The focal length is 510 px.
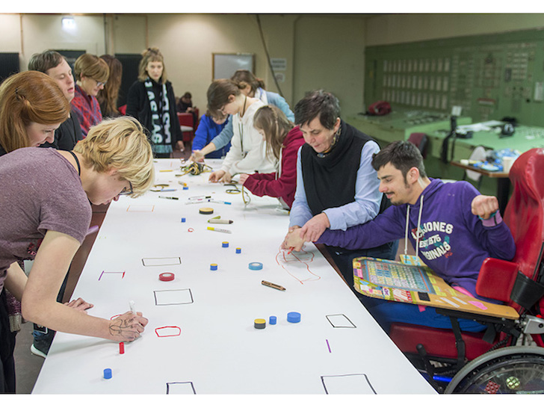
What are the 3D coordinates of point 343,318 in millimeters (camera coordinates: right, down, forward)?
(232, 373, 1672)

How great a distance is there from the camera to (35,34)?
27.3ft

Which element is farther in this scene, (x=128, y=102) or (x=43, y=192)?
(x=128, y=102)

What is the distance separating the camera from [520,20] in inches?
224

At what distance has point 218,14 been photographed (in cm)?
942

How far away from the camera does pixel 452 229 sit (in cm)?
203

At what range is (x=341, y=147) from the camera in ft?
7.62

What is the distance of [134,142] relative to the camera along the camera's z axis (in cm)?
145

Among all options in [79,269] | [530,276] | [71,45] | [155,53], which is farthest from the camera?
[71,45]

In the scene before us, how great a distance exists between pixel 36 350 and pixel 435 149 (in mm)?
4832

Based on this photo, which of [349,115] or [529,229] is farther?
[349,115]

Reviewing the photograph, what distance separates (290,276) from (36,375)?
1.31m

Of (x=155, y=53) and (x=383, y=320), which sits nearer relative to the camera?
(x=383, y=320)

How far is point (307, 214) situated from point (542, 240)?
106 centimetres

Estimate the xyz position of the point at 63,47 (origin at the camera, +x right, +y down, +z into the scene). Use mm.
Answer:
(-3533, -2648, 8624)

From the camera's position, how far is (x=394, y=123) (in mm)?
7185

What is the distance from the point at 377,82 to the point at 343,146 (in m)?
8.05

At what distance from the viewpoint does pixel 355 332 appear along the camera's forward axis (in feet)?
5.19

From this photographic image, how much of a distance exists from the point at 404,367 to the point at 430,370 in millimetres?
554

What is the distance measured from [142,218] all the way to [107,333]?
1409 mm

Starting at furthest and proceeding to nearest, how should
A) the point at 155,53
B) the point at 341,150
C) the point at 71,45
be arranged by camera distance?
the point at 71,45 > the point at 155,53 > the point at 341,150

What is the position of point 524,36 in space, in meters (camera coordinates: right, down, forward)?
(2.76, -1.83, 5.67)

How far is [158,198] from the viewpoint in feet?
10.6
